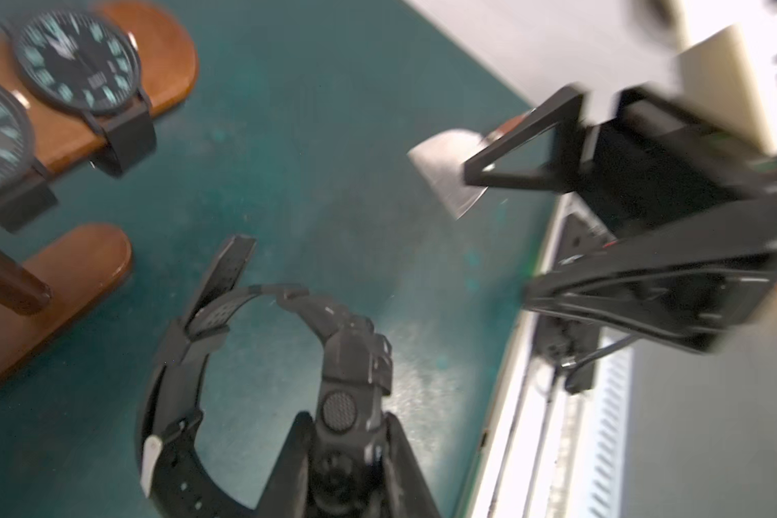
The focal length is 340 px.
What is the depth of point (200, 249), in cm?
27.4
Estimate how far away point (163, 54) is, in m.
0.152
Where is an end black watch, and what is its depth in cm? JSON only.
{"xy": [78, 61], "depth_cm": 13.1}
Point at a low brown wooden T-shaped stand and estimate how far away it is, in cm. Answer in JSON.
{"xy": [30, 297], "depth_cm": 20.0}
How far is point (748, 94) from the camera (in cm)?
12.9
